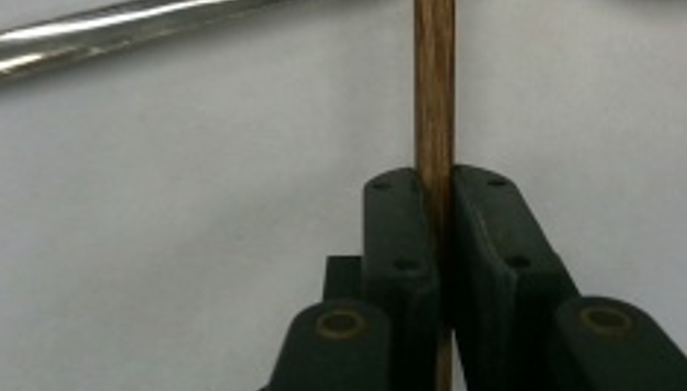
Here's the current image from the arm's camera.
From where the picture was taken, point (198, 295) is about 0.121 m away.
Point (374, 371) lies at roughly 0.060 m from the camera.
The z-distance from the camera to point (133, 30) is 0.119 m.
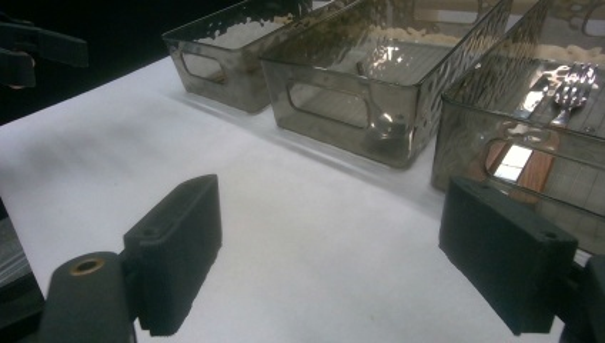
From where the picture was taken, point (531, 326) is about 0.066 m away.
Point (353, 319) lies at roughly 0.176 m from the camera.
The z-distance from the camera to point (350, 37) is 0.394 m.
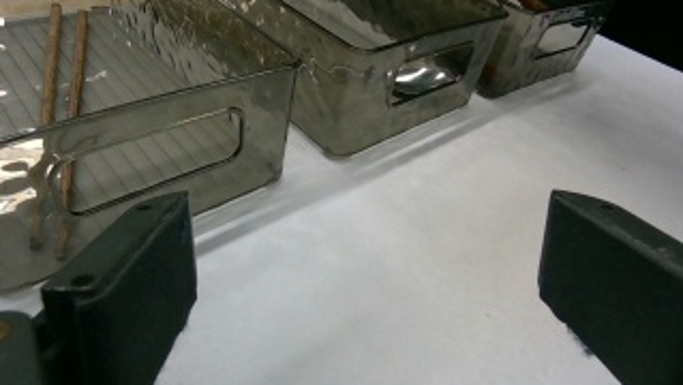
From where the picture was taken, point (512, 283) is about 0.247 m away.
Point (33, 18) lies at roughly 0.355 m from the camera.
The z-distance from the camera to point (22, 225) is 0.173 m.
